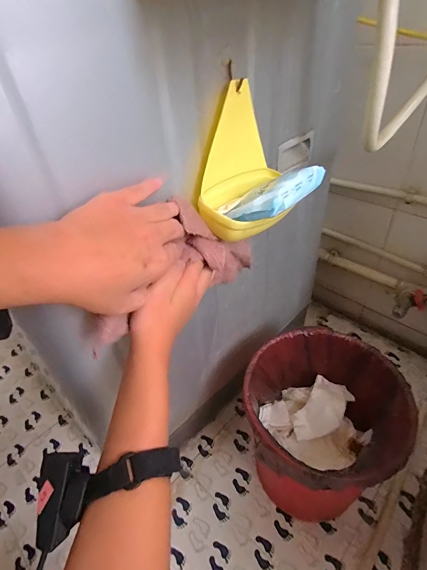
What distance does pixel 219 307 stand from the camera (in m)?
0.55

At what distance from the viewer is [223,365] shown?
62.4cm

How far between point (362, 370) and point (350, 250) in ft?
1.15

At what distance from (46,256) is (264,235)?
1.231 ft

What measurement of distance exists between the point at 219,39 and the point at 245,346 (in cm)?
48.8

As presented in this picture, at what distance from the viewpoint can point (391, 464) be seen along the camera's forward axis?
0.43 metres

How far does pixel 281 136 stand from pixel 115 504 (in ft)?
1.52

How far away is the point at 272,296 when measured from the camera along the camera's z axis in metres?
0.63

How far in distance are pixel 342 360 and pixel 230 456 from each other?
1.012ft

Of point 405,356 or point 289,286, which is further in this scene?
point 405,356

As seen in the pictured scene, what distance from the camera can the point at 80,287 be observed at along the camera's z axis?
0.25 metres

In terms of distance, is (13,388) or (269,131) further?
(13,388)

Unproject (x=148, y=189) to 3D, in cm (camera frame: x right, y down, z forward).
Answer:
(-6.3, -9.1, 31.5)

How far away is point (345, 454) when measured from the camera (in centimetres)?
57.2

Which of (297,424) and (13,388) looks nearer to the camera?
(297,424)

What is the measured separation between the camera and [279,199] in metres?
0.34

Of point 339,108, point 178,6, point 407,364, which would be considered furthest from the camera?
point 407,364

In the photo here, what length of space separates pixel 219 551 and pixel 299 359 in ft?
1.16

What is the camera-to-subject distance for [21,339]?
96.2 cm

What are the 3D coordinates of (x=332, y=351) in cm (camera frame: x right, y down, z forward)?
(21.3, 11.9, 59.9)

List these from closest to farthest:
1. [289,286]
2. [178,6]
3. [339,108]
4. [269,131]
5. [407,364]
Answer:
1. [178,6]
2. [269,131]
3. [339,108]
4. [289,286]
5. [407,364]

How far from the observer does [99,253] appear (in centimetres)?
25.0

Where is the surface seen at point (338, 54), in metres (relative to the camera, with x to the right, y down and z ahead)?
(0.177, -0.327, 0.467)
